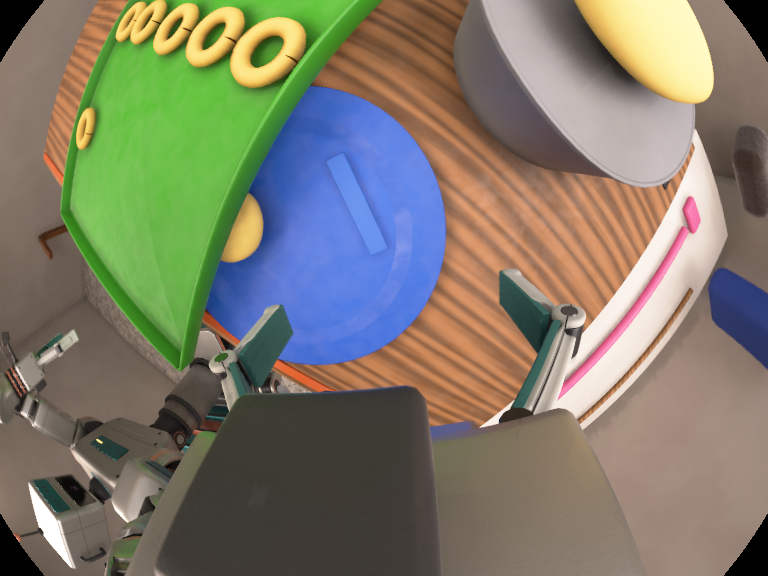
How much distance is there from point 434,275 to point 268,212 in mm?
315

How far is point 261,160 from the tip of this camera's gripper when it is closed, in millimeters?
290

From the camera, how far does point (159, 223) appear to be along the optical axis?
36.9 cm

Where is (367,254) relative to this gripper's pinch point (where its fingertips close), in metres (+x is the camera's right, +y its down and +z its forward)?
(-0.033, -0.068, 0.288)

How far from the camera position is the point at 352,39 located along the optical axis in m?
0.311

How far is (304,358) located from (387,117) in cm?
48.8

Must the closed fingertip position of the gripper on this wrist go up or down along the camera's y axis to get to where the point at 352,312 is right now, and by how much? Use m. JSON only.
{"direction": "down", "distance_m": 0.036}

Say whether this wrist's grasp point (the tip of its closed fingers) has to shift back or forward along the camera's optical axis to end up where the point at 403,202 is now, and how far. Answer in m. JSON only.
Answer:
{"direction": "forward", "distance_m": 0.243}

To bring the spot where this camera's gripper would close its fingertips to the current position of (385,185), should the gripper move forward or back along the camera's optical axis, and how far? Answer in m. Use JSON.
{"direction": "forward", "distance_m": 0.238}

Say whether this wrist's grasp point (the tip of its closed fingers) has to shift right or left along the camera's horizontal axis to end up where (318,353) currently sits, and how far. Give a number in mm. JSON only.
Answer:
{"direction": "left", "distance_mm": 141}

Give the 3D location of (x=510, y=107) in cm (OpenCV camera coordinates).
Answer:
(15.1, -21.6, 24.5)

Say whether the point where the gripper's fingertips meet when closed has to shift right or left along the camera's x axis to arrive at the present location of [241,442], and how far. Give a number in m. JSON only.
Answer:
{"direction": "left", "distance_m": 0.023}

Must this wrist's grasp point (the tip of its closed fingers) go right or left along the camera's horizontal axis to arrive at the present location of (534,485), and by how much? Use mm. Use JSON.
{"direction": "right", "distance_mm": 22}

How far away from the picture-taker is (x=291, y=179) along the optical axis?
1.349 feet

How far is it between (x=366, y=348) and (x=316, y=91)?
1.569ft

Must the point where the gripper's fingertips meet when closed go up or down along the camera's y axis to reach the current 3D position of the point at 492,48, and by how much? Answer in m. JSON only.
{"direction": "up", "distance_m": 0.263}

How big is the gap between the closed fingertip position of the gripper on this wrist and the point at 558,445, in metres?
0.140

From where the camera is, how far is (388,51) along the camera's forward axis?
0.320m

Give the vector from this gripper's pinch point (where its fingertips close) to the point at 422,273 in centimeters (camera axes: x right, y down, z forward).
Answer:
(6.2, -3.5, 28.7)

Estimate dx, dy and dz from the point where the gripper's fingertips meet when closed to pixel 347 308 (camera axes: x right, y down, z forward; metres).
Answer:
(-0.073, 0.028, 0.333)
